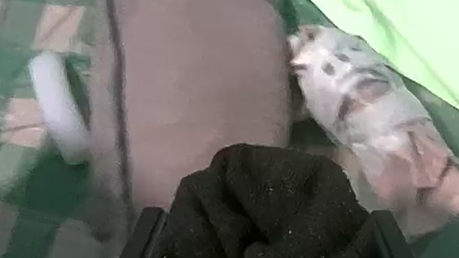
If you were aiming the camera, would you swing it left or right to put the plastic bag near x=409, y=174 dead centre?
Right.

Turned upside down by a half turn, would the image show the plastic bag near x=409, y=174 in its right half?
No.

